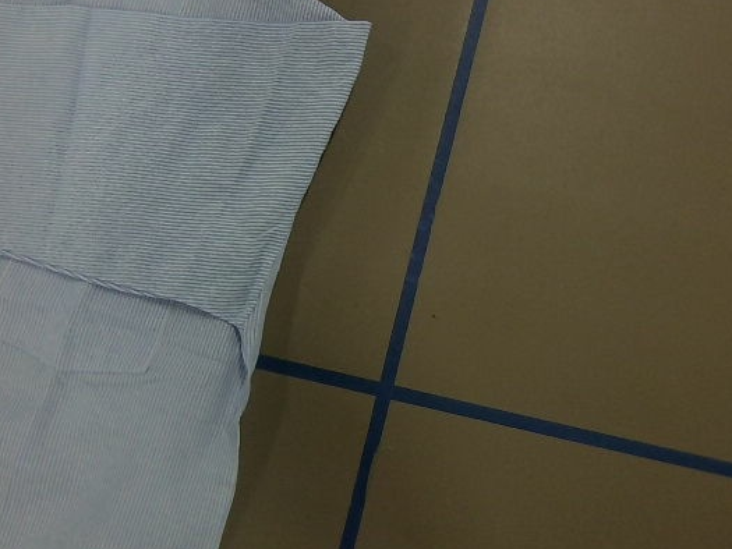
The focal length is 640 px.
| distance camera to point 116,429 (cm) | 44 |
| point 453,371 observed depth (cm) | 44 |
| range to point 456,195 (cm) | 45 |
